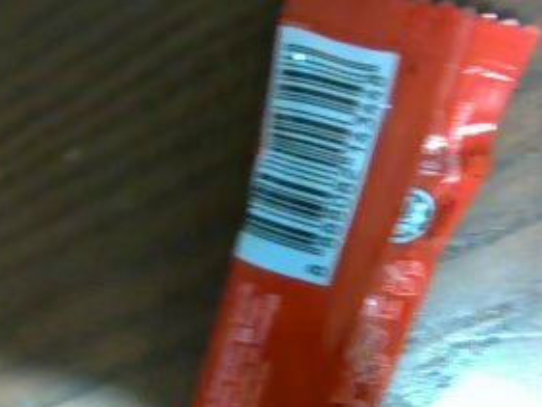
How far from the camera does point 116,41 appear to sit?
0.10 metres

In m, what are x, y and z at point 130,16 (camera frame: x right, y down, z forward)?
(-0.021, -0.028, 0.094)

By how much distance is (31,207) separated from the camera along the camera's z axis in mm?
98

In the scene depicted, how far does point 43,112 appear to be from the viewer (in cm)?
9.6

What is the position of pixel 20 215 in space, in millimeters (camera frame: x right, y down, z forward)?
(-42, 2, 98)

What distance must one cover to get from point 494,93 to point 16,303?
3.13 inches

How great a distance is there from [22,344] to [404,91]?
73mm

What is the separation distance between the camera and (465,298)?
0.11 metres

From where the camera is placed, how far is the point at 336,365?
0.317 ft

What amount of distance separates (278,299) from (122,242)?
2.7 centimetres

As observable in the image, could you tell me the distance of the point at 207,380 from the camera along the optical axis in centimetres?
9.8

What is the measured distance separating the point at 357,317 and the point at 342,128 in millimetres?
28

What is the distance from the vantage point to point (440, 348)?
0.11m

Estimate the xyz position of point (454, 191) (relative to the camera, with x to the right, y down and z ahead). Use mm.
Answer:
(24, -1, 95)

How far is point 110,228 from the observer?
100mm

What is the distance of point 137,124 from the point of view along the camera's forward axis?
9.7cm

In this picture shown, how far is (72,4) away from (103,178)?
1.06 inches

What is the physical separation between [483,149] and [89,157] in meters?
0.06
